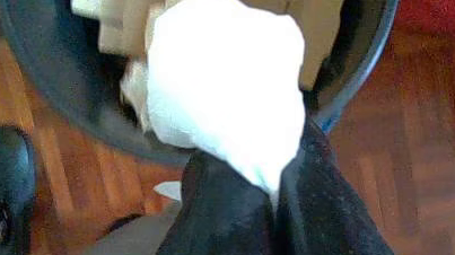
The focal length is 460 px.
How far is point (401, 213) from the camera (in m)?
0.687
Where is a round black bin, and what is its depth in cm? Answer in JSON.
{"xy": [35, 51], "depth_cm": 35.0}
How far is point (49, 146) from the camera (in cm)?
64.7
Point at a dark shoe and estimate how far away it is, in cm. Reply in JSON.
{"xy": [7, 176], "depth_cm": 62.2}
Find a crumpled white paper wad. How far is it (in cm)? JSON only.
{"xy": [222, 86], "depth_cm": 6.7}
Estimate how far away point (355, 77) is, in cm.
34.6
